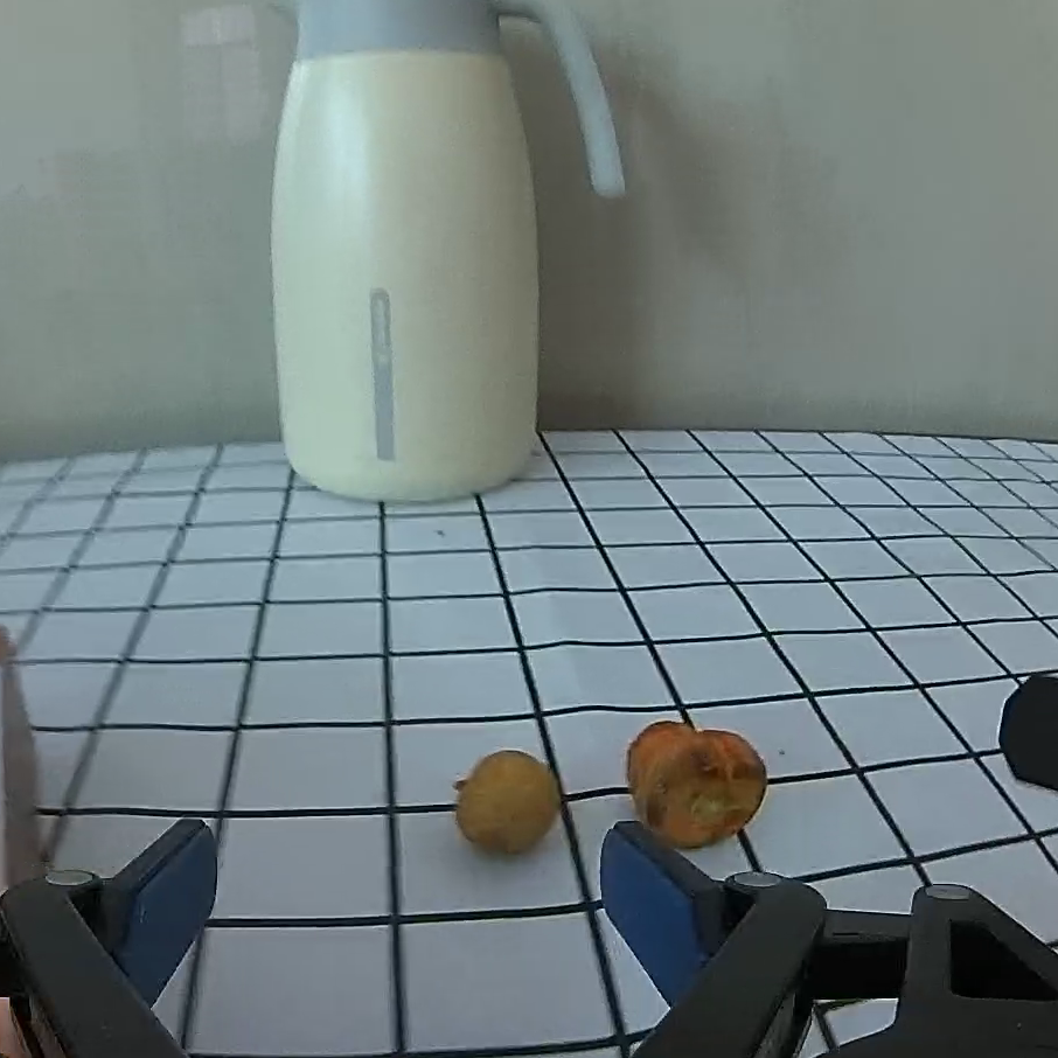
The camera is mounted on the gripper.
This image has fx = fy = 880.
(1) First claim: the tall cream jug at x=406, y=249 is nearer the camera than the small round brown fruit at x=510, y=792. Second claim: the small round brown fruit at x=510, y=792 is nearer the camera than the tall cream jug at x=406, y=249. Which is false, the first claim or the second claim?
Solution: the first claim
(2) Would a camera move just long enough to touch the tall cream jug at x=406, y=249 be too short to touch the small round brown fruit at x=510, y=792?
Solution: no
